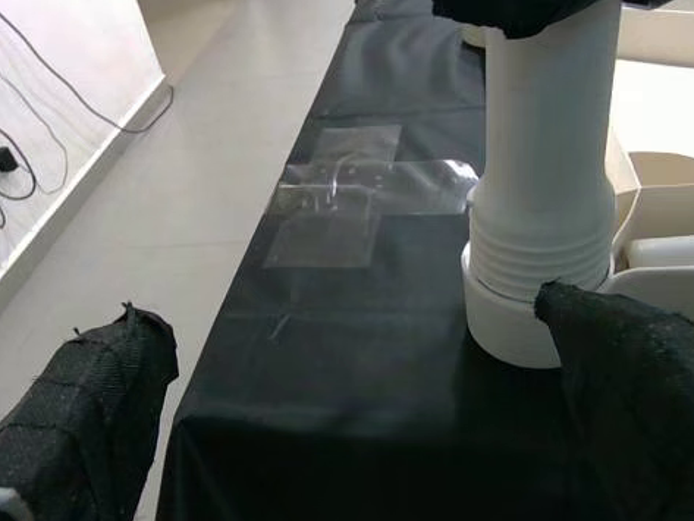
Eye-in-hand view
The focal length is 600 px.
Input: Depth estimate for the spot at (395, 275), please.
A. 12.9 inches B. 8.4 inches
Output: A
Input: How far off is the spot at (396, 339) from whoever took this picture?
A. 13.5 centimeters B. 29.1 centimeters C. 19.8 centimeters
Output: B
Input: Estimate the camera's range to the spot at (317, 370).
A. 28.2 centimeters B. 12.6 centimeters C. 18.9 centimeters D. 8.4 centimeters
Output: A
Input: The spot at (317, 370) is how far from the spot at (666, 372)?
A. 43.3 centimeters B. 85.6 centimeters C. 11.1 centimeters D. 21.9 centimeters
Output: D
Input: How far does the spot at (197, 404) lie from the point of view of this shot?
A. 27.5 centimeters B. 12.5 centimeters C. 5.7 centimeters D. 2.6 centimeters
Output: A
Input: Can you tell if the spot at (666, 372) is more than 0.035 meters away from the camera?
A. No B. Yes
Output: B
